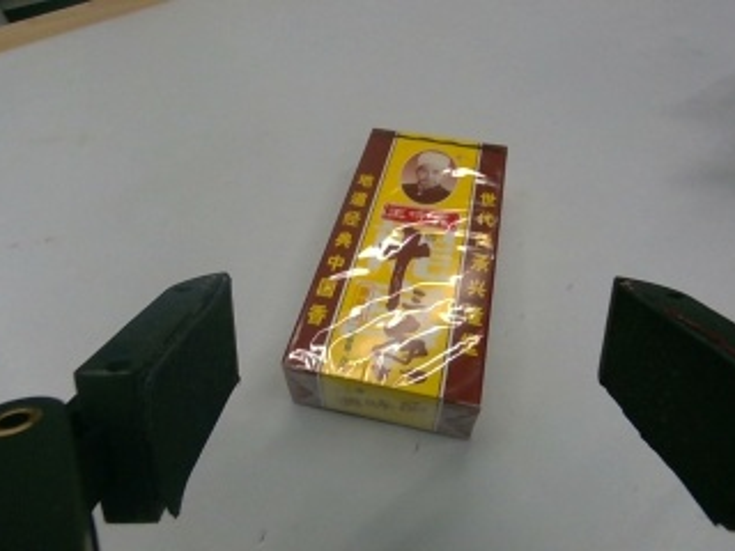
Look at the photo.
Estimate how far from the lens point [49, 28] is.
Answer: 352 millimeters
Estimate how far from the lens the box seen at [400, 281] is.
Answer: 163 millimeters
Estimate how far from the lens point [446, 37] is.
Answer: 313 millimeters
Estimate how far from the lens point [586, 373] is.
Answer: 169 millimeters
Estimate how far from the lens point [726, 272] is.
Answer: 195 millimeters
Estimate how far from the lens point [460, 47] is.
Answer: 306 millimeters
